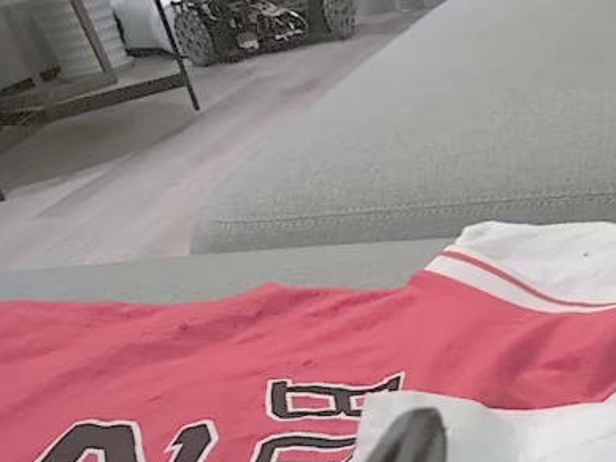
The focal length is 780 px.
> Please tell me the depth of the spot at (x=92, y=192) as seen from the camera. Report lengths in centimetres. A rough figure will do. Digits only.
219
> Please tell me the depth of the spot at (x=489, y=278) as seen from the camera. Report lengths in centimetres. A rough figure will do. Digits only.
36
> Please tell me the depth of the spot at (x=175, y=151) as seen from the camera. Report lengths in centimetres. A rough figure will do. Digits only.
238
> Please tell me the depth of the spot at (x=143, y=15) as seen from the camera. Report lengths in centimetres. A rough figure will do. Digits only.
384
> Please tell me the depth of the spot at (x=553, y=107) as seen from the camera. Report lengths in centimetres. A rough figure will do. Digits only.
70
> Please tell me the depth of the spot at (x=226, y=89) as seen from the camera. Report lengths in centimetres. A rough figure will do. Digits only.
301
